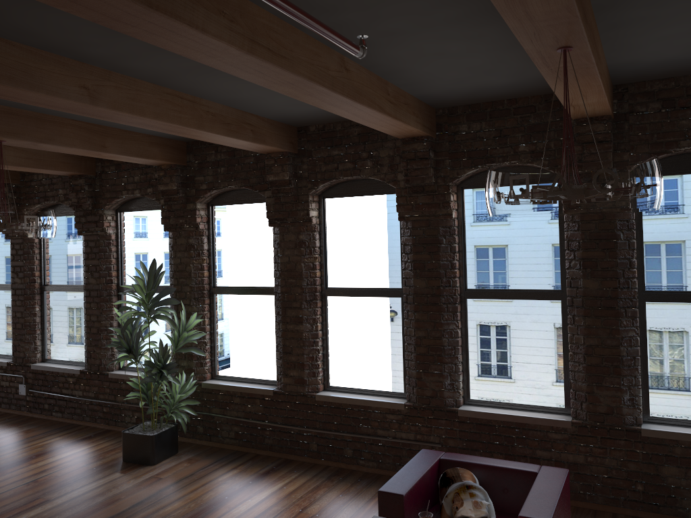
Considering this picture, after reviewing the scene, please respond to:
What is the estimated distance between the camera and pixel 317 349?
20.0 feet

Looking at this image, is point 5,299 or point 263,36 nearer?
point 263,36

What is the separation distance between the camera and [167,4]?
2.41 metres

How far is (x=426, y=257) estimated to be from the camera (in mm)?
5479

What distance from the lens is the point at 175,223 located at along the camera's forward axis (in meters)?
6.82

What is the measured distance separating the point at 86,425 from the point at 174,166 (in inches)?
140

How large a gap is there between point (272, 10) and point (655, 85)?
317 cm

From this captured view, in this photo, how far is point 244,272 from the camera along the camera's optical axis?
21.9 feet

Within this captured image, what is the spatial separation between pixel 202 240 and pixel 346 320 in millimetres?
1955

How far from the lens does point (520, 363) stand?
526 centimetres

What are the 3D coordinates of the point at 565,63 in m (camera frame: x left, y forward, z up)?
(-1.08, 2.94, 0.82)

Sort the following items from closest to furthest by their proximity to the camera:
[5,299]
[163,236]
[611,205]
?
[611,205]
[163,236]
[5,299]

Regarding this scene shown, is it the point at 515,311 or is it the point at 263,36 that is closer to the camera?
the point at 263,36

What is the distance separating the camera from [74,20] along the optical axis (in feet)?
10.2

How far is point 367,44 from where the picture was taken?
359 centimetres

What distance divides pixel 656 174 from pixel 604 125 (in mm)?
2139

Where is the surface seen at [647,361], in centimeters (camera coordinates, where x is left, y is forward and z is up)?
(-242, 480, -105)

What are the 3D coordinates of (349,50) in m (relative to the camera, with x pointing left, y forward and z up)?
(-0.02, 2.53, 0.77)

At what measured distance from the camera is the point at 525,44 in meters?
2.85

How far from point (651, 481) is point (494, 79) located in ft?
10.9

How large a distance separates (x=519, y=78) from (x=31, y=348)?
7159 mm

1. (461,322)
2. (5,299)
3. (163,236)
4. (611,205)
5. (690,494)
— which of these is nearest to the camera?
(611,205)
